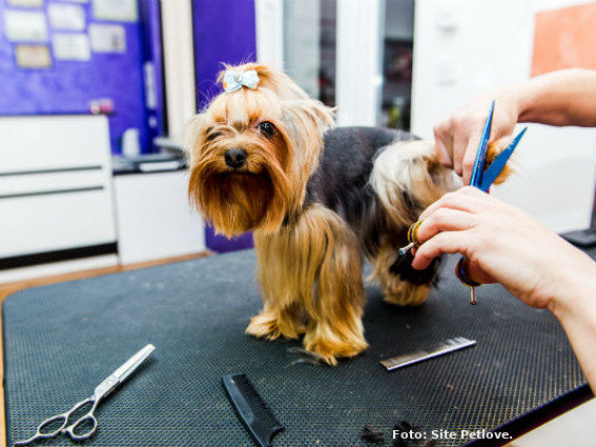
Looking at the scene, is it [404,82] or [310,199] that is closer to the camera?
[310,199]

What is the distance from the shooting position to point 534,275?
491 mm

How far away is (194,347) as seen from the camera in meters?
1.01

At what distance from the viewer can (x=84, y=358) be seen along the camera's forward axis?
96 cm

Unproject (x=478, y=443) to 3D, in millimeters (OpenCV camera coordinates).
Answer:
(276, 336, 695)

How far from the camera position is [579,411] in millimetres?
910

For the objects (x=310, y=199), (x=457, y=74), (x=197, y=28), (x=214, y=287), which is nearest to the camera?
(x=310, y=199)

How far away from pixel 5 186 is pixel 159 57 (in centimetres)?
191

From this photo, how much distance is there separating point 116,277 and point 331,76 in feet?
5.63

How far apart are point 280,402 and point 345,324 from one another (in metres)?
0.27

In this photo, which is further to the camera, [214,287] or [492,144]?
[214,287]

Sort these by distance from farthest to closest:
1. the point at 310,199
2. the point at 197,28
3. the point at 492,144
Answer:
the point at 197,28 → the point at 310,199 → the point at 492,144

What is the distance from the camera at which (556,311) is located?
0.49 metres

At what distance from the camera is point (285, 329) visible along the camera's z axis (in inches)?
42.9

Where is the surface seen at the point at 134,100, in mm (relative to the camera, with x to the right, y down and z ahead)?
(-1731, -1298, 4757)

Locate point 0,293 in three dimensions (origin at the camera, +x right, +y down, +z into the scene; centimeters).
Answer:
(-202, 48, 305)

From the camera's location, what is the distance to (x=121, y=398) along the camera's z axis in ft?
2.67

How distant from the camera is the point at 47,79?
4320 millimetres

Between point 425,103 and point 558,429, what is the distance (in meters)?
1.46

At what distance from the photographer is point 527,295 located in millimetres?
502

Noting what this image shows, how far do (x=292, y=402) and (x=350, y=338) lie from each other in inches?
9.3

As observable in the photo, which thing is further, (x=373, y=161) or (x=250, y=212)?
(x=373, y=161)

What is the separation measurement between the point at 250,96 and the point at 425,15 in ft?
4.56
